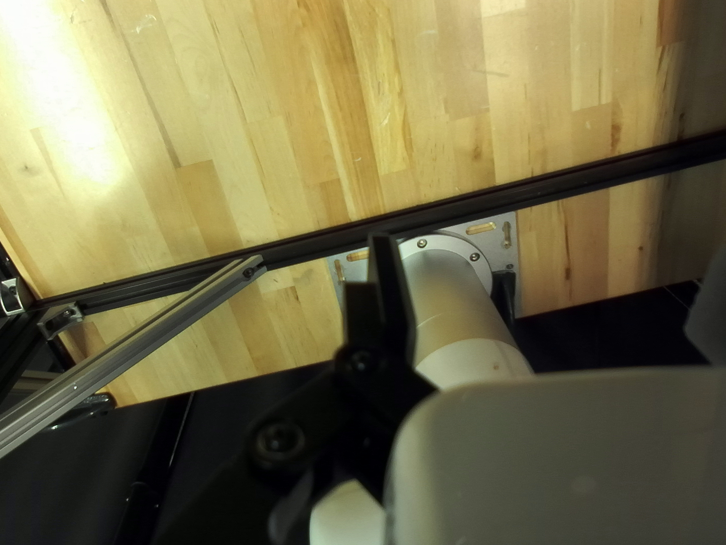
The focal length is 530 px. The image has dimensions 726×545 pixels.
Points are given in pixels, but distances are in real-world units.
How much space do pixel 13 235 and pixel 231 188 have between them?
0.693 ft

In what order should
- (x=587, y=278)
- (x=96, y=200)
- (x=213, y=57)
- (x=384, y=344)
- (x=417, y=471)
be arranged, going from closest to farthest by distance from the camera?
(x=417, y=471)
(x=384, y=344)
(x=213, y=57)
(x=96, y=200)
(x=587, y=278)

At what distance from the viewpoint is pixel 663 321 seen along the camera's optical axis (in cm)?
63.6

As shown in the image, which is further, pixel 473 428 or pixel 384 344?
pixel 384 344

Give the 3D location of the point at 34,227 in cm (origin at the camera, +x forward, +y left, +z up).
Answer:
(47.7, 30.6, 4.2)

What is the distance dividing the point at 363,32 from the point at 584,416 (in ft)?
1.357

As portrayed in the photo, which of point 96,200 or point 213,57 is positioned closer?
point 213,57

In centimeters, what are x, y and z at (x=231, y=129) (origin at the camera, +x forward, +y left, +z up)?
(45.4, 11.4, 12.3)

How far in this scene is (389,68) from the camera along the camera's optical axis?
44.4cm

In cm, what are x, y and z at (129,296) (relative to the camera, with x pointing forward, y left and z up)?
(50.4, 22.7, -2.4)

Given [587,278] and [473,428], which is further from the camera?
[587,278]

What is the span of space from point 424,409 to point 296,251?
0.437m

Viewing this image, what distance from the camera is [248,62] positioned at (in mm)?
429

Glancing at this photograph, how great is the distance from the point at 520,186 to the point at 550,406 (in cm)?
46.0

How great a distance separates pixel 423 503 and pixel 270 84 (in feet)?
1.395

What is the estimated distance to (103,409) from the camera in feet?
1.879

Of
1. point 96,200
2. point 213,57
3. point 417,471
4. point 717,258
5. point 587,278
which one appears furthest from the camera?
point 587,278

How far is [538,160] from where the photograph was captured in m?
0.500

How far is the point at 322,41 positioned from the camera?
1.403 feet

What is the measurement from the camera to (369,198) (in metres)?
0.499

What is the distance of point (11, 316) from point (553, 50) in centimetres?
55.0

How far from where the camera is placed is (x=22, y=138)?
0.437 m

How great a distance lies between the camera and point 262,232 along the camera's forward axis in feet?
1.657
